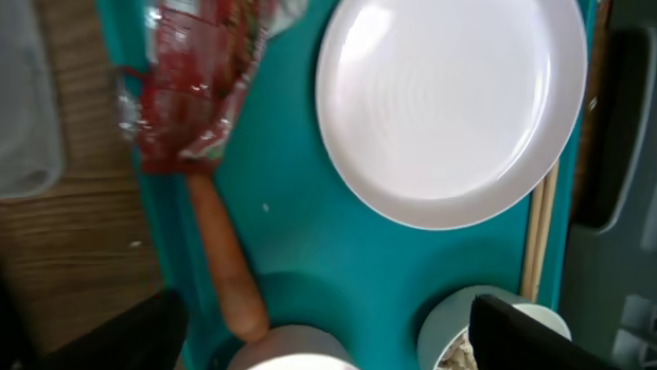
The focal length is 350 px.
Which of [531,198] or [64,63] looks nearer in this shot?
[64,63]

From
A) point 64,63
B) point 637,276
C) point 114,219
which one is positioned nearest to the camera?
point 64,63

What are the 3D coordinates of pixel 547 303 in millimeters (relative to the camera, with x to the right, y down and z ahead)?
(193, 104, 300)

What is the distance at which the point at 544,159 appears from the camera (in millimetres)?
249

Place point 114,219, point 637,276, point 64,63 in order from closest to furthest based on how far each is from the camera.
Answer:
point 64,63 → point 114,219 → point 637,276

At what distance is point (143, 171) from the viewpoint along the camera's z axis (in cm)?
20.1

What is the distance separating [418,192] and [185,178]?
0.523 feet

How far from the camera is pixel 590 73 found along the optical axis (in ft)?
0.855

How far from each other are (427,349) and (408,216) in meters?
0.108

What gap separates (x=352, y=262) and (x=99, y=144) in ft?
0.613

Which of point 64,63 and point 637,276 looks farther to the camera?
point 637,276

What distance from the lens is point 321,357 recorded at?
221 mm

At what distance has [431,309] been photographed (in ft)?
0.942

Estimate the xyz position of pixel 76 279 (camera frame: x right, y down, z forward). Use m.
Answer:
(-0.169, 0.063, 0.230)

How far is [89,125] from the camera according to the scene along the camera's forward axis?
0.207m

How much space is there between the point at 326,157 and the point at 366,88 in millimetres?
52

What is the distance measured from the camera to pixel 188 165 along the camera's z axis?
0.206 metres

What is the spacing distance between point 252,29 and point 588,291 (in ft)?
1.069

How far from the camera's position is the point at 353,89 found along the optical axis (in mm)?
222

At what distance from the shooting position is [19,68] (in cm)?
18.3

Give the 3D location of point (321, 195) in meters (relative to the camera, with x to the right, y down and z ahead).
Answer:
(-0.005, 0.007, 0.243)

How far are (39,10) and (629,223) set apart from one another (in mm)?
405

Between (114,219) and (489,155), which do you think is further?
(489,155)
